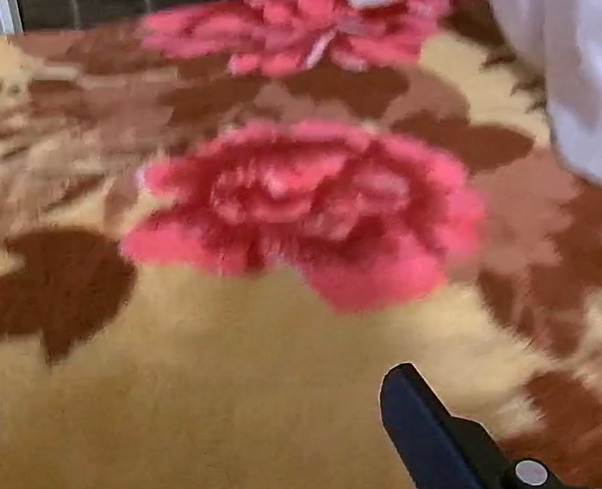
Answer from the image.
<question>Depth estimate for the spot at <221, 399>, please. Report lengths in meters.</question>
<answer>0.173m</answer>
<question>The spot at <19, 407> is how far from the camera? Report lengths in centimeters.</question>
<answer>16.0cm</answer>
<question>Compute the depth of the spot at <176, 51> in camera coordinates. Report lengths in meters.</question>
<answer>0.442m</answer>
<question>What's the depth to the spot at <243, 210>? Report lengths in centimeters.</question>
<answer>25.8cm</answer>
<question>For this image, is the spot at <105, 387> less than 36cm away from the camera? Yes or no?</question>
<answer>Yes</answer>
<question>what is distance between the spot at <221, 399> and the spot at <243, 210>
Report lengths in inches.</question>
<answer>4.5in</answer>
